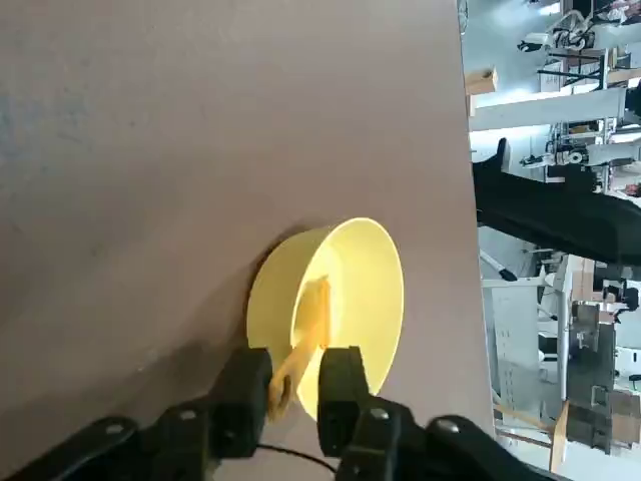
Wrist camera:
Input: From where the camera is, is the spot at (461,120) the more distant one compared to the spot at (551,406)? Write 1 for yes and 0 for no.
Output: 0
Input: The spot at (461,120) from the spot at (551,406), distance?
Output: around 273.9 cm
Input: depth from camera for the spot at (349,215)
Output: around 29.3 cm
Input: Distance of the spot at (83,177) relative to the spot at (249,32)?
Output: around 11.9 cm
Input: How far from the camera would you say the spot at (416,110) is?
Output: around 37.7 cm
